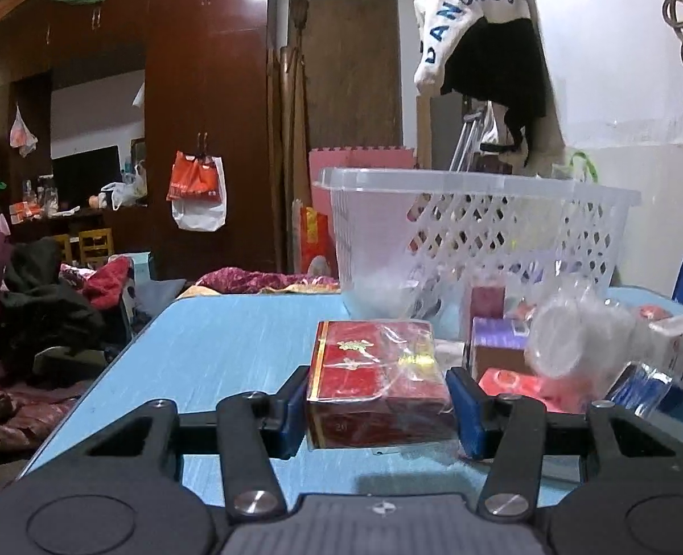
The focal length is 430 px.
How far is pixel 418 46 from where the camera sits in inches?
106.10

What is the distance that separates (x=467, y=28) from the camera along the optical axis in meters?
1.116

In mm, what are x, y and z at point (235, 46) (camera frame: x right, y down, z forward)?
(-647, -1346, 2171)

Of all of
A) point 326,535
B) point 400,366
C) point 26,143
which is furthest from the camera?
point 26,143

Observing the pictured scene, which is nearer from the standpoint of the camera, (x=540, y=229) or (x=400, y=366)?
(x=400, y=366)

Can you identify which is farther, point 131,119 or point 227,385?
point 131,119

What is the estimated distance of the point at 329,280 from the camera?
1365mm

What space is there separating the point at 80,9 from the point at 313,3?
5.478 ft

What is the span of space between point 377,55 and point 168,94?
1.456 metres

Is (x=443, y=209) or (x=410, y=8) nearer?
(x=443, y=209)

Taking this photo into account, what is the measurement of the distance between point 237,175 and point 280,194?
324mm

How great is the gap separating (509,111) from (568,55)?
29.7 centimetres

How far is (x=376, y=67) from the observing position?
273.0cm

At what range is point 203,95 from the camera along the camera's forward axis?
7.334ft

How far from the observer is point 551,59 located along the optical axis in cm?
120.5

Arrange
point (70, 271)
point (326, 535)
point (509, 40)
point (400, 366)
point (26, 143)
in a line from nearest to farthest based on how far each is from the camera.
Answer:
1. point (326, 535)
2. point (400, 366)
3. point (70, 271)
4. point (509, 40)
5. point (26, 143)

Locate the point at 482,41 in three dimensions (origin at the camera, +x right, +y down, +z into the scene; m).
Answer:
(0.454, -0.794, 1.203)

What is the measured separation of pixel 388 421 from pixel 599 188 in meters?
0.273

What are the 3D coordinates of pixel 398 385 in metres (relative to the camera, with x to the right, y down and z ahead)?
(0.018, 0.034, 0.129)

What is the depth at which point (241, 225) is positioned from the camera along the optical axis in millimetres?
2431

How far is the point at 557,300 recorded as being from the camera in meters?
0.174

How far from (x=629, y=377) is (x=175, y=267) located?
8.469ft

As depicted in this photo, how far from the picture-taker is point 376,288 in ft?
1.019
